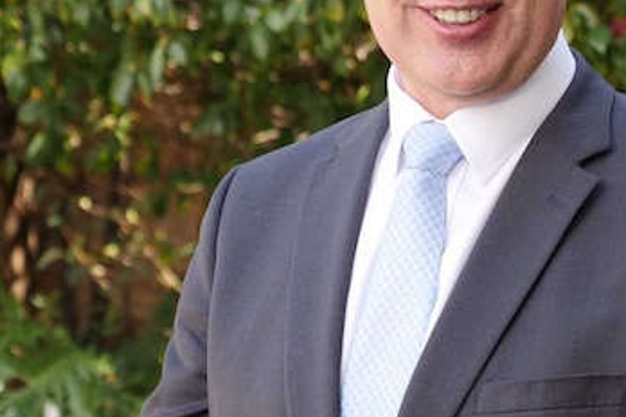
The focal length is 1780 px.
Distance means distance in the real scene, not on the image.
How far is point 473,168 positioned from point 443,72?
10cm

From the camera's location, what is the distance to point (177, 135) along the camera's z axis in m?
6.03

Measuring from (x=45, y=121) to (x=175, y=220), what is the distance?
977 mm

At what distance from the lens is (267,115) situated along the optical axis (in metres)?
5.41

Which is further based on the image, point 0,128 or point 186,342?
point 0,128

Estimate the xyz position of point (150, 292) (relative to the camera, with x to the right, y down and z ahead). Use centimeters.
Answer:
(-59, 30, 649)

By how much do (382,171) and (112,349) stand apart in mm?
4679

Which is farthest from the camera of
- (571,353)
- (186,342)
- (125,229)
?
(125,229)

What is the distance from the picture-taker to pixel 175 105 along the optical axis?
594cm

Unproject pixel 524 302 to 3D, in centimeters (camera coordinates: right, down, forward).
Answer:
(19, 9, 163)

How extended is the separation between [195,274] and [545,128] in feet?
1.49

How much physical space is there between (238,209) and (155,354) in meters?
3.83

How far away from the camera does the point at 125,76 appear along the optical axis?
16.1 feet

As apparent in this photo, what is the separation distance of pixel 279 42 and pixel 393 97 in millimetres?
2827

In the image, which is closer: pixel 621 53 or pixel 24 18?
pixel 621 53

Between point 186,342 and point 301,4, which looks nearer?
point 186,342

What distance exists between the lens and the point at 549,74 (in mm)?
1771

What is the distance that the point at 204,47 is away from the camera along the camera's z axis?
192 inches

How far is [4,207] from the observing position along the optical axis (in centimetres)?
664

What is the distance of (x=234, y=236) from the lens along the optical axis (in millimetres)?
1945

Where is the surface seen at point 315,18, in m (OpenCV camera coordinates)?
(0.01, -0.47, 4.47)

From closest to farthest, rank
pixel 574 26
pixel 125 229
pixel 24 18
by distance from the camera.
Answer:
pixel 574 26, pixel 24 18, pixel 125 229

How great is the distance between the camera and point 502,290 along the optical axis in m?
1.64
